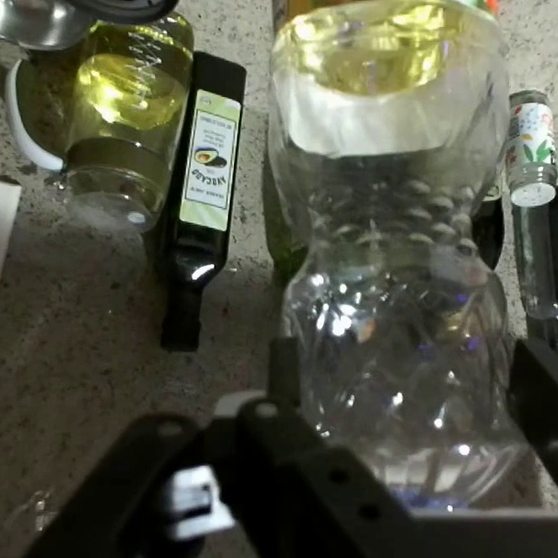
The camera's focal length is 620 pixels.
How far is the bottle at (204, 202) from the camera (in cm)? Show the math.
True size ≈ 5.2 cm
Opposite edges: (169, 199), (231, 206)
Size in pixels = √((231 - 169)² + (206 - 199)²) = 62 px
Distance = focal length · true size / size in pixels = 620 · 5.2 / 62 = 52.0 cm
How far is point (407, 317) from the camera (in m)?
0.181
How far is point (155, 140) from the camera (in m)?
0.482
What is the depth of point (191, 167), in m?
0.523
